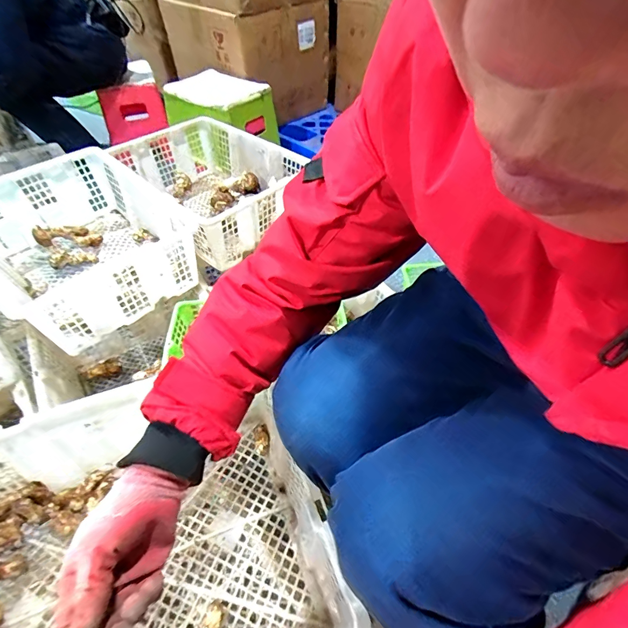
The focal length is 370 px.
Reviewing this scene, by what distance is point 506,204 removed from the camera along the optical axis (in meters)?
0.187

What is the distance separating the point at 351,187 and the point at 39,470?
0.567 meters

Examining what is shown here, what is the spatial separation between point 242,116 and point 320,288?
0.994 metres

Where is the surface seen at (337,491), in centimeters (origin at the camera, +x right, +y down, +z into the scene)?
(1.9, 14.6, 30.1)

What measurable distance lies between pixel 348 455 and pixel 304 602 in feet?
0.948

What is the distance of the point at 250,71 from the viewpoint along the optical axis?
4.073ft

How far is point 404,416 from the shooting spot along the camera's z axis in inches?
12.55

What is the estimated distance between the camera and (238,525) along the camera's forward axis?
50.3 centimetres

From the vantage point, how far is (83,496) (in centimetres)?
52.7

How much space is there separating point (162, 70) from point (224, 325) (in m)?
1.670

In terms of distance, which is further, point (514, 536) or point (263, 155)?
point (263, 155)

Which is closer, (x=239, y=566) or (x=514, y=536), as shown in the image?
(x=514, y=536)

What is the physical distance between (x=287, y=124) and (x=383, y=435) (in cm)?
139.8

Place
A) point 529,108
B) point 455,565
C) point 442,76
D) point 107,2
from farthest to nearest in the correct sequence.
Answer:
point 107,2, point 455,565, point 442,76, point 529,108

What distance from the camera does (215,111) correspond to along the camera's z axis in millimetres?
1178

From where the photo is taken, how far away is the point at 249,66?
1.234 m

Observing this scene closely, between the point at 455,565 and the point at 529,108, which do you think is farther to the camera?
the point at 455,565

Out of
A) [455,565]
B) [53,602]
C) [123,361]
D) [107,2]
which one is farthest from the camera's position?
[107,2]

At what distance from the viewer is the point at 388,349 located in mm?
328

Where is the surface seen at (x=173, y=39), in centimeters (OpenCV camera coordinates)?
(-55.4, -108.6, 144.5)

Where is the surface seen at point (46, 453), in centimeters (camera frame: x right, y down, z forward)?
(-36.2, 18.9, 49.5)

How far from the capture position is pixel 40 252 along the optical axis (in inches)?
36.56

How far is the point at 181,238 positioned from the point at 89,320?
0.228m
